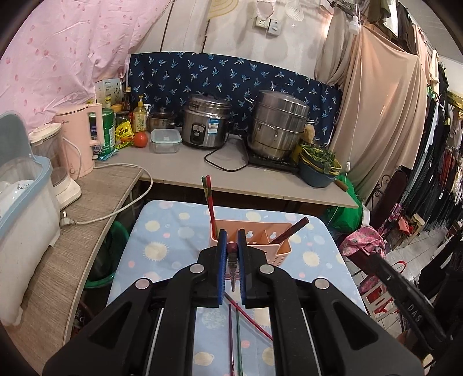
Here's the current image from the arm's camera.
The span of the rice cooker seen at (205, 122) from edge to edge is 22.8 centimetres.
